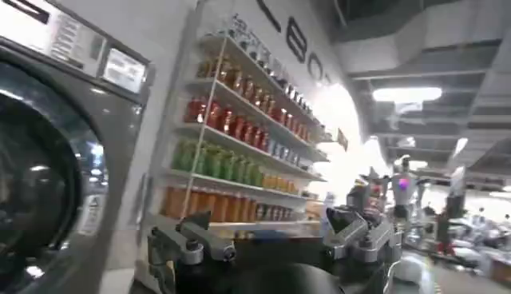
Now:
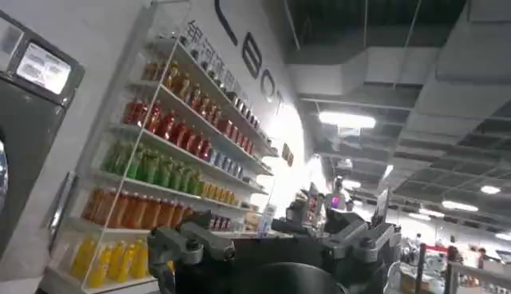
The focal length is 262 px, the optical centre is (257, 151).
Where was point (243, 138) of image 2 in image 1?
[297, 126]
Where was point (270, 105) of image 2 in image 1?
[319, 89]
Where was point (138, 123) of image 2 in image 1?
[199, 120]
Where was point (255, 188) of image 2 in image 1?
[314, 176]
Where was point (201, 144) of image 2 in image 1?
[258, 135]
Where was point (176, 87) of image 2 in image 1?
[229, 81]
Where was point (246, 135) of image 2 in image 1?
[300, 122]
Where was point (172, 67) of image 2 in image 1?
[223, 61]
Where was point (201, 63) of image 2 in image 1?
[250, 54]
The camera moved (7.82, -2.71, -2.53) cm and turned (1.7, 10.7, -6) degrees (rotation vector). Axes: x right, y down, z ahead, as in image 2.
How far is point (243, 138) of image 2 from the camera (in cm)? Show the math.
Same point in image 1: (297, 126)
Lens distortion: small
Corrected for the turn = (297, 126) rotated by (-1.7, -10.7, 6) degrees = (250, 136)
Shift in x = 250 - 243 = 7 px, too small to triangulate
Estimated depth ≈ 287.4 cm
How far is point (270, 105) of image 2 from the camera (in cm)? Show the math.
Same point in image 1: (319, 89)
Lens distortion: small
Corrected for the turn = (319, 89) rotated by (-1.7, -10.7, 6) degrees = (274, 103)
Shift in x = 274 - 270 = 4 px, too small to triangulate
Estimated depth ≈ 381.8 cm
